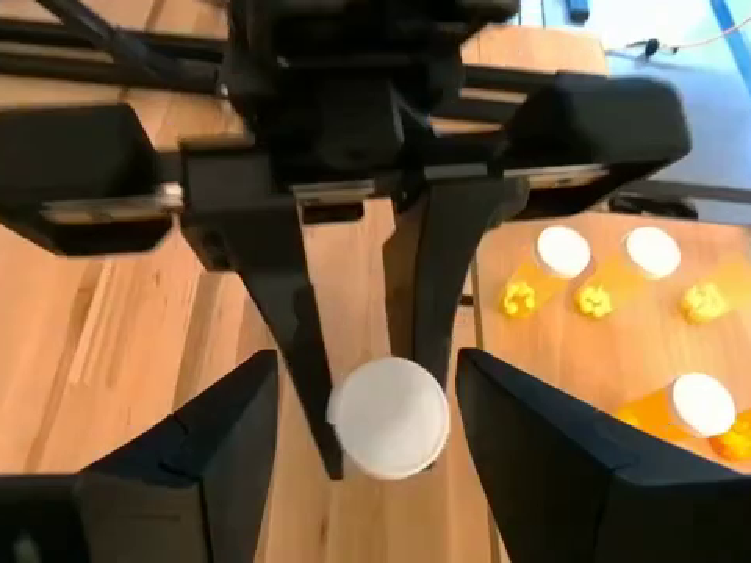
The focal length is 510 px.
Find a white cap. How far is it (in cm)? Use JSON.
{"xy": [388, 407], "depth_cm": 12.1}
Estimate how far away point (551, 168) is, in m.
0.153
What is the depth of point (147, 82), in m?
0.557
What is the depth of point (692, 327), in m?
0.307
